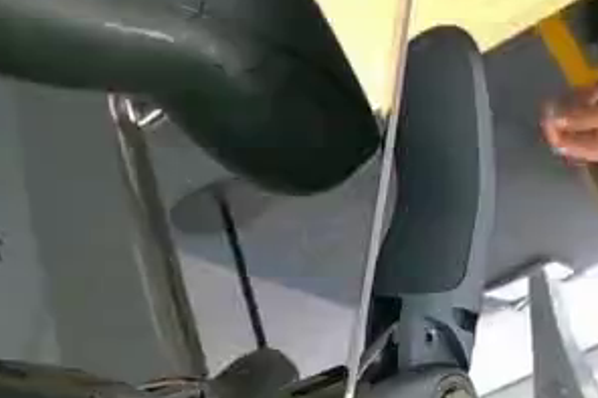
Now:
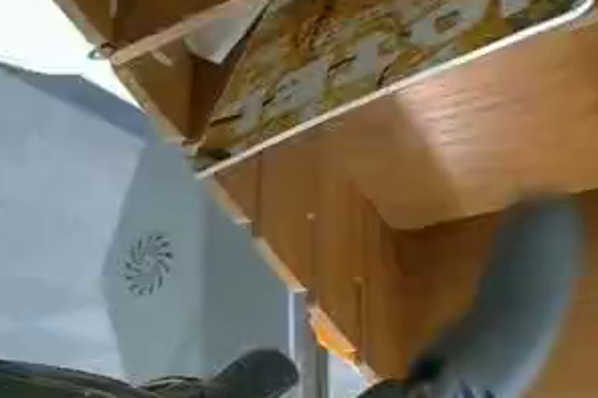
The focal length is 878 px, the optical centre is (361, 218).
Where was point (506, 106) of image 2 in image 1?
out of view
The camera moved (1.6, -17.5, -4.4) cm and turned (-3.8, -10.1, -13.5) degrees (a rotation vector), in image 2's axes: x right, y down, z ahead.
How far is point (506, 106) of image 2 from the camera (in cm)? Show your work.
Match in image 1: out of view, so can't triangulate
Depth by eye ≈ 21.9 cm
